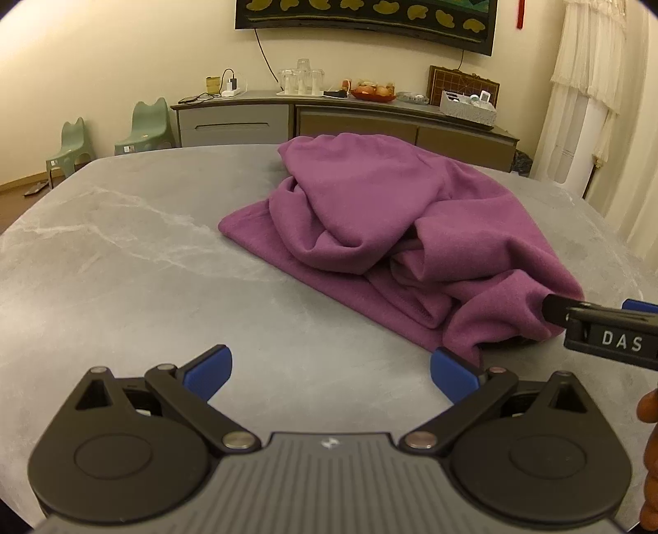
Q1. is the camera less than 140 mm away from the grey marble table at (136,263)
A1. Nope.

Q2. Report the point-to-point distance between the grey marble table at (136,263) and the crumpled purple fleece garment at (391,230). Use a full sentence.
A2. The distance separating the grey marble table at (136,263) and the crumpled purple fleece garment at (391,230) is roughly 266 mm.

Q3. what's the real distance the surface at (135,255) to the surface at (311,169)
Use a full sentence.
A3. The 3D distance between the surface at (135,255) and the surface at (311,169) comes to 233 mm.

Q4. Looking at this photo, would you say the surface at (130,130) is nearer to the camera than the crumpled purple fleece garment at (391,230)?
A4. Nope.

Q5. Are the camera and the surface at (332,351) more than 400 mm apart?
A5. Nope.

Q6. Give me the depth of the surface at (135,255). Use a full sentence.
A6. Seen from the camera, the surface at (135,255) lies at a depth of 305 mm.

Q7. Work out how far the surface at (381,406) is from the camera's viewpoint. Use a full sentence.
A7. Relative to the camera, the surface at (381,406) sits at a depth of 200 mm.

Q8. how much further is the surface at (289,147) than the surface at (311,169) from the cam
Use a full sentence.
A8. Along the viewing axis, the surface at (289,147) lies beyond the surface at (311,169) by 76 mm.

